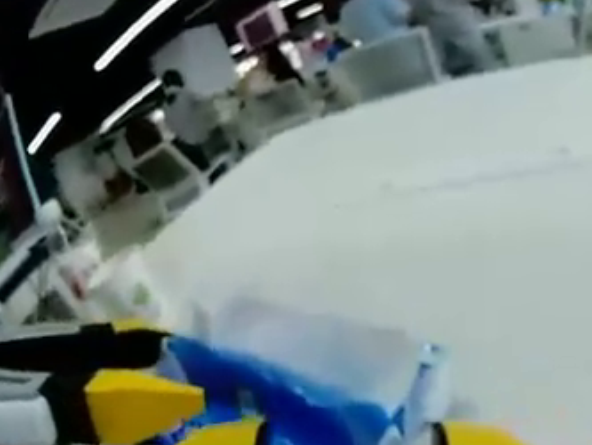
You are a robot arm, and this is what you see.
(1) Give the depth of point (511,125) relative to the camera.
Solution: about 43.1cm
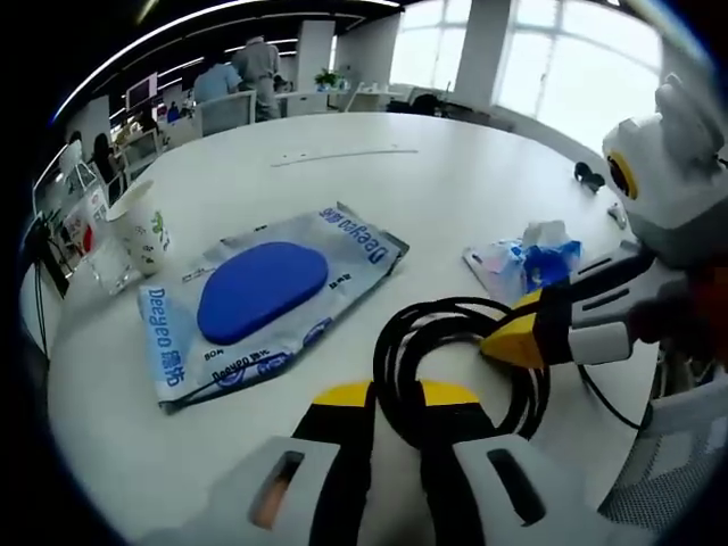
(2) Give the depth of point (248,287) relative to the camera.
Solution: about 15.6cm
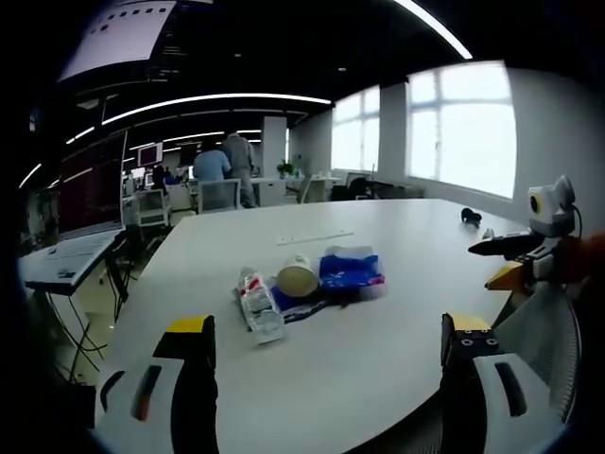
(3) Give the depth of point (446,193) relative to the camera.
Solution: about 230.2cm
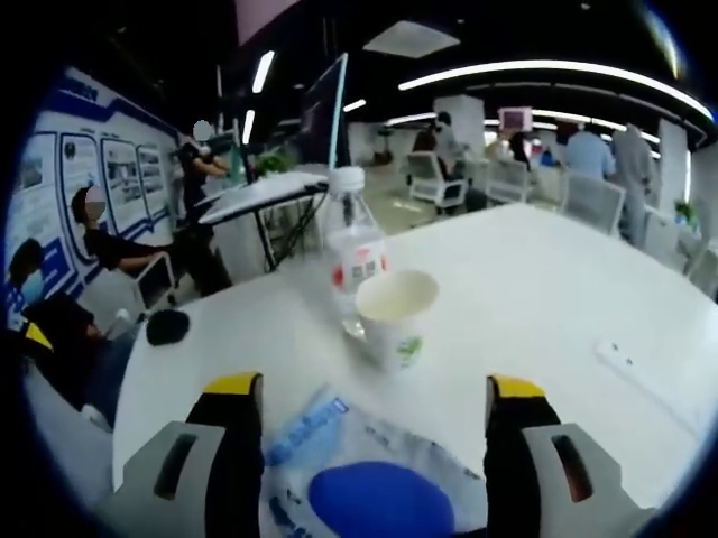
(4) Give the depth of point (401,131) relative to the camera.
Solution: about 440.1cm
